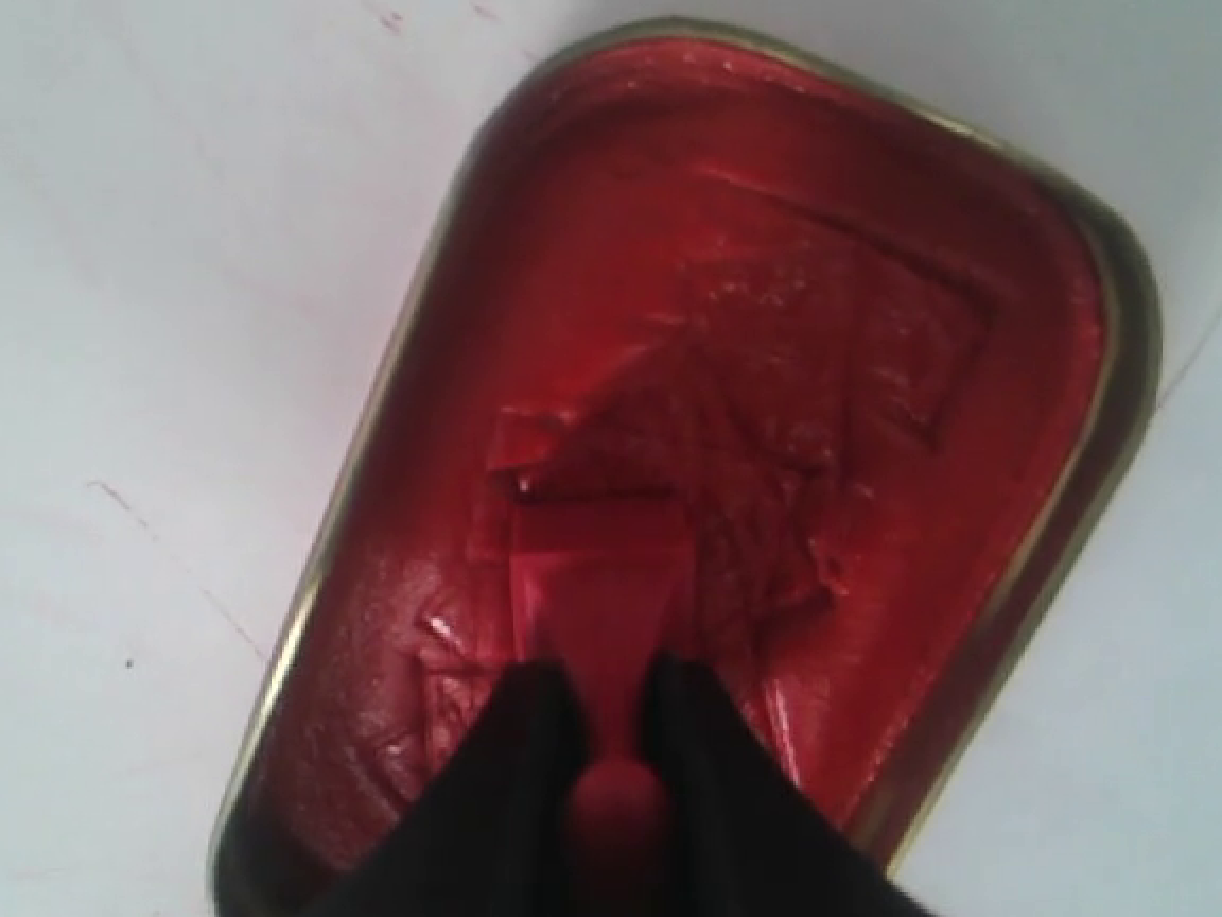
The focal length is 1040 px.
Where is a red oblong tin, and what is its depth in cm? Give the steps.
Pixel: (722, 425)
Opposite edges: (352, 439), (998, 687)
Span in the image = √((998 - 352)² + (687 - 439)²) = 692 px
Real span ≈ 9.3 cm
Distance = focal length · real span / span in the image = 1040 · 9.3 / 692 = 14.0 cm
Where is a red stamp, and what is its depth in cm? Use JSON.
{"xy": [592, 595], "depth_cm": 11.5}
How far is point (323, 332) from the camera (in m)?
0.13
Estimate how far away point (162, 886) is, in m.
0.16
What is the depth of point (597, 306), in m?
0.12
